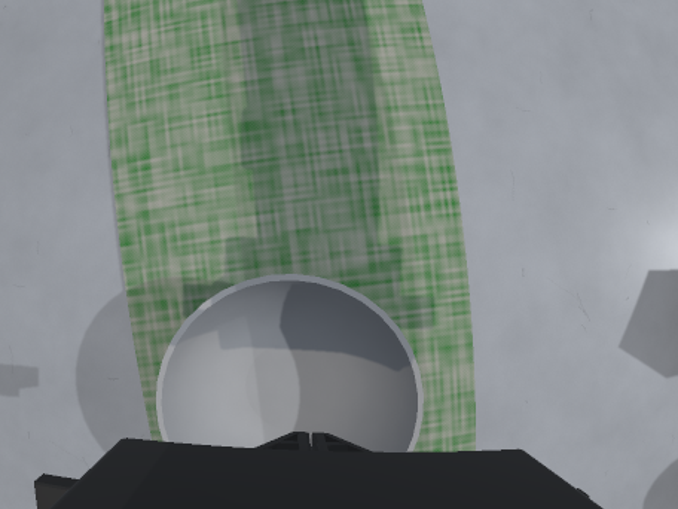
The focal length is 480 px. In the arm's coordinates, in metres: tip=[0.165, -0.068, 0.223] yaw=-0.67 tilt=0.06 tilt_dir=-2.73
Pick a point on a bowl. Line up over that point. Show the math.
Bowl: at (290, 369)
Spot straight below the gripper: (306, 365)
Error right in the image ≈ -0.009 m
Error up in the image ≈ -0.003 m
Image right, in the arm's axes = (cos(yaw), sin(yaw)) = (cos(-0.67), sin(-0.67)) = (0.784, -0.621)
Image up, in the arm's axes = (-sin(yaw), cos(yaw)) = (0.621, 0.784)
Move = error right × image right + error up × image up = -0.009 × (0.784, -0.621) + (-0.003) × (0.621, 0.784) = (-0.009, 0.003) m
Goal = tip + move = (0.165, -0.068) + (-0.009, 0.003) = (0.156, -0.065) m
Length of the move = √((-0.009)² + 0.003²) = 0.009 m
Already lined up (within 0.02 m)? 0.009 < 0.02, so yes
